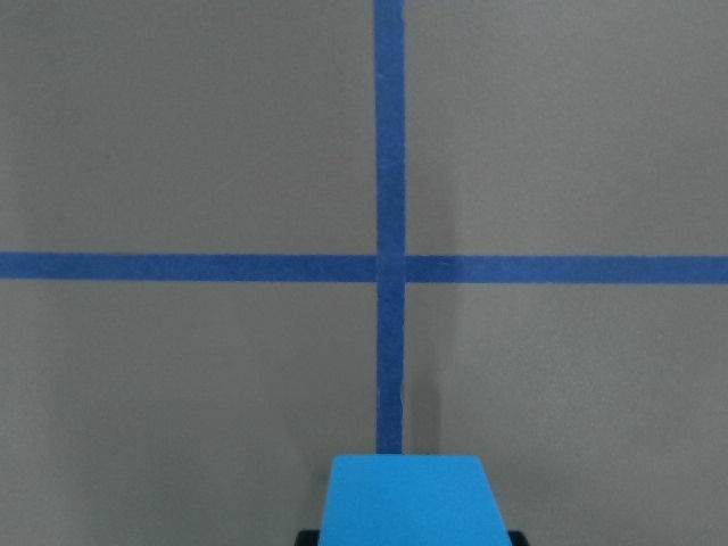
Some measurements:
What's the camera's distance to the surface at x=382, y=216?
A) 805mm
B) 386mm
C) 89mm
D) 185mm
D
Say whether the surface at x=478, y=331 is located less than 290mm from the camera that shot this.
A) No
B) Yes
B
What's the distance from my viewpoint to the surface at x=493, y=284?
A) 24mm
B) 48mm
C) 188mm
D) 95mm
C
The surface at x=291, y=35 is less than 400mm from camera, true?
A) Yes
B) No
A
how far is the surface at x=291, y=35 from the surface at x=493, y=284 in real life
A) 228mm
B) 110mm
B
